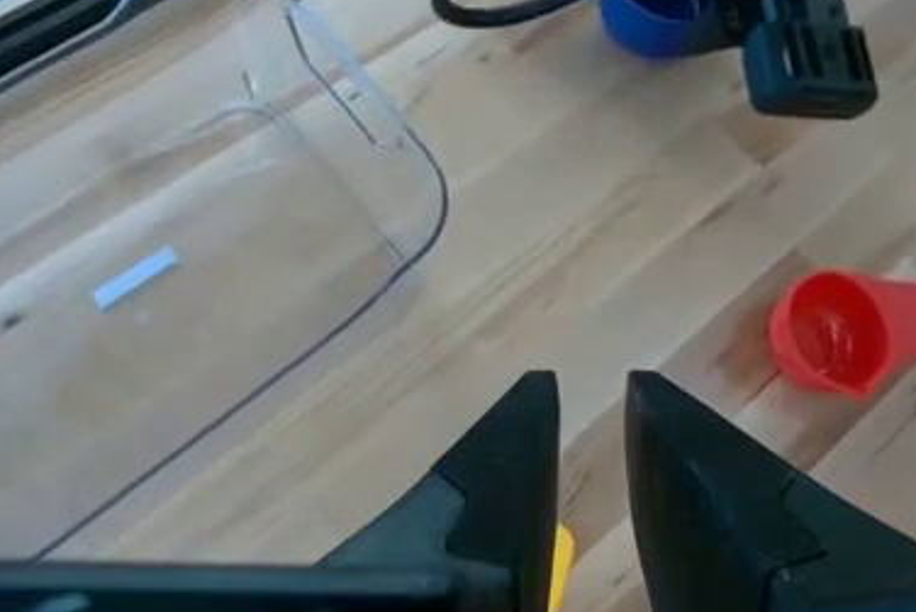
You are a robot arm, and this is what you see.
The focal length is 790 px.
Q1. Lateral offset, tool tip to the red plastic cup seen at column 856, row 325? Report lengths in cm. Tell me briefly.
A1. Something like 15.8 cm to the right.

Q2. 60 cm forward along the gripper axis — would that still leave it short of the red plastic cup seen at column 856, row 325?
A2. no

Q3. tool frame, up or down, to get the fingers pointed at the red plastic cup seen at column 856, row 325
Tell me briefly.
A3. Shift down.

